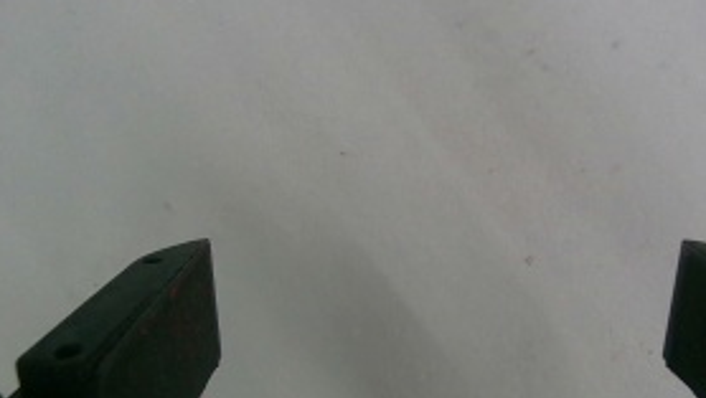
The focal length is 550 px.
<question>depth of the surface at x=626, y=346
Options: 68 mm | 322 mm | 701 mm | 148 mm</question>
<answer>148 mm</answer>
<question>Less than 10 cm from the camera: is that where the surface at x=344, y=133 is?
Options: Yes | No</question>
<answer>No</answer>
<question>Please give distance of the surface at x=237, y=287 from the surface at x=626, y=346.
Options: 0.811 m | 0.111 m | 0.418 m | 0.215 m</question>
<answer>0.111 m</answer>
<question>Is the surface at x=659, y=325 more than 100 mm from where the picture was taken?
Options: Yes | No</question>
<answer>Yes</answer>
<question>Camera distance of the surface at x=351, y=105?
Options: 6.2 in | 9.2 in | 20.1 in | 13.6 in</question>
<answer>6.2 in</answer>
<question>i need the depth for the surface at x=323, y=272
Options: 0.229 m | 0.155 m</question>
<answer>0.155 m</answer>
